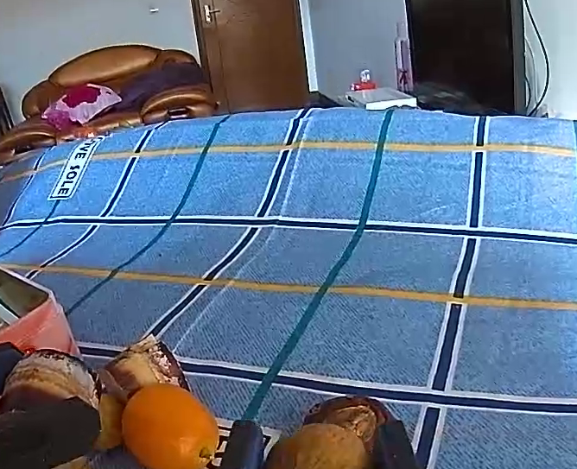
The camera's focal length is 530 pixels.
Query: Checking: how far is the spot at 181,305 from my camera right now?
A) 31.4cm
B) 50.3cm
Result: A) 31.4cm
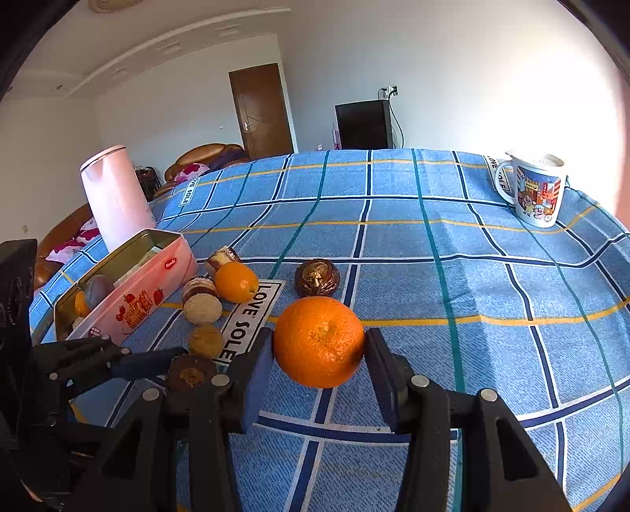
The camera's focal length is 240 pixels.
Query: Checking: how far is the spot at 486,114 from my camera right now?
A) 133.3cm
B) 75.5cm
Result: B) 75.5cm
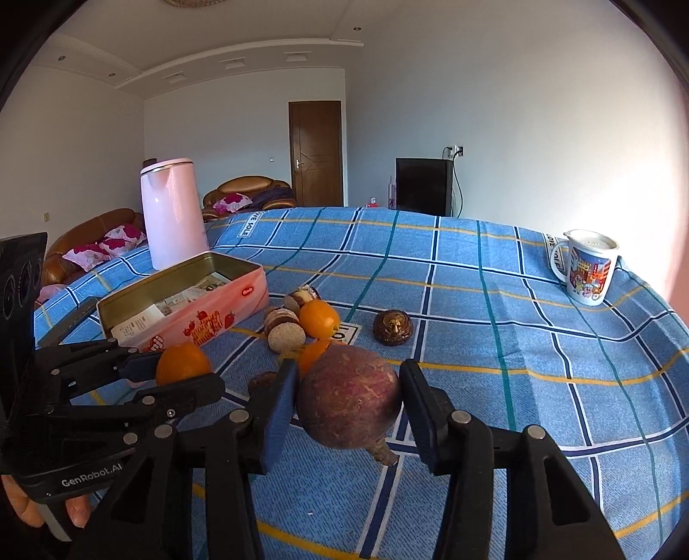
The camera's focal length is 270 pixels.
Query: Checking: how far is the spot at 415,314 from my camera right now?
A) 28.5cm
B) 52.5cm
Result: A) 28.5cm
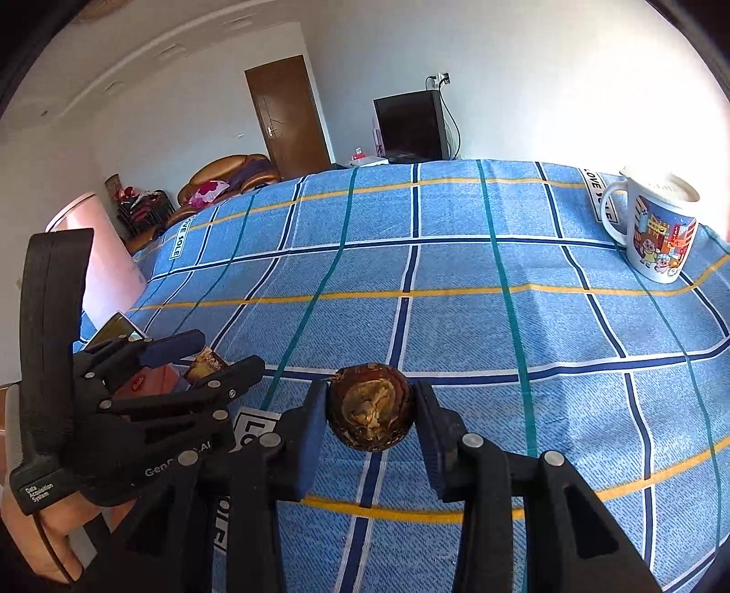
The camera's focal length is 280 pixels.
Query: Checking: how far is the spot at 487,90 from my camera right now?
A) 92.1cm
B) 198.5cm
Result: A) 92.1cm
